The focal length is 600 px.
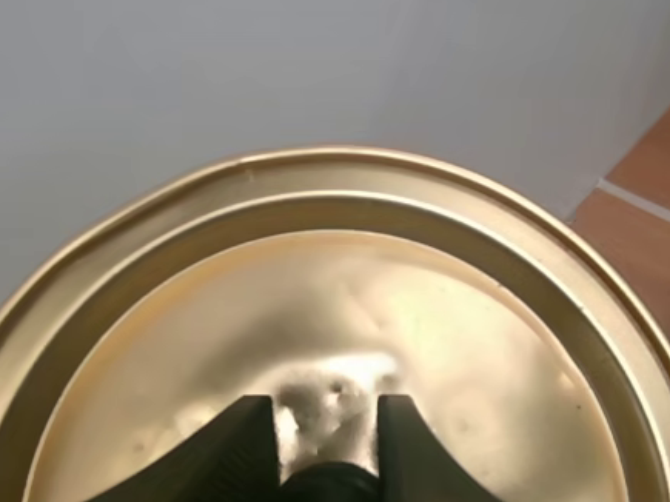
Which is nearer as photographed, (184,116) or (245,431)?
(245,431)

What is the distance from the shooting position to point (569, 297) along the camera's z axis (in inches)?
5.39

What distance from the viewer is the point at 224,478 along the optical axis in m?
0.094

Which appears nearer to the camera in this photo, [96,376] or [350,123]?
[96,376]

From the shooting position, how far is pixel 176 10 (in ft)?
0.755

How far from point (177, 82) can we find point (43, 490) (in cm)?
15.9

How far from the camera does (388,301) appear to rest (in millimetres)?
146

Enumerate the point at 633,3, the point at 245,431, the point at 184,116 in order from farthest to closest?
the point at 633,3 > the point at 184,116 > the point at 245,431

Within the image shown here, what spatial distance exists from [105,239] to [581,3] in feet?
1.264

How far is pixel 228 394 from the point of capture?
0.144 metres

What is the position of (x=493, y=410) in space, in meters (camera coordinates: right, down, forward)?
(0.038, 0.038, 0.139)

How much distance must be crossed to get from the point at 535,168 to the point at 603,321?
0.368m

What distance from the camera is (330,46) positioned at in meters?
0.285

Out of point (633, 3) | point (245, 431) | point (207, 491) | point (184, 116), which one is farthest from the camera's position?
point (633, 3)

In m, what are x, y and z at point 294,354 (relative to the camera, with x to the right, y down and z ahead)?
(-0.009, 0.025, 0.145)

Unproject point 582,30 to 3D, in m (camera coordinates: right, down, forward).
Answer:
(0.181, -0.162, 0.424)

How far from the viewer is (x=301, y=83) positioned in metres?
0.284

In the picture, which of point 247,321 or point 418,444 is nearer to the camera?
point 418,444

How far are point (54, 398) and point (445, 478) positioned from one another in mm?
102

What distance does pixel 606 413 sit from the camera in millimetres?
136

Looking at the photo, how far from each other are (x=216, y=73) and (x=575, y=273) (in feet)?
0.576

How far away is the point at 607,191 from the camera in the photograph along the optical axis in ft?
1.871

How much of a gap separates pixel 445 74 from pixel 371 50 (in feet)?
0.217
